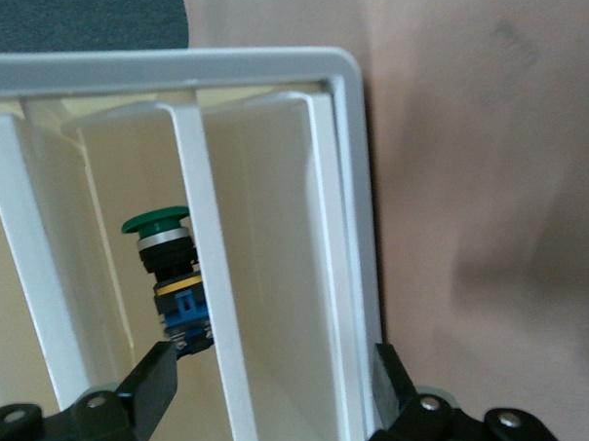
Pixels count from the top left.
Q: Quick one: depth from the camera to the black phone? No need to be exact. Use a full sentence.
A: I can't answer that: there isn't a black phone in the photo.
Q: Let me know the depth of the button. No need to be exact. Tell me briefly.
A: The range from the camera to the button is 20cm.
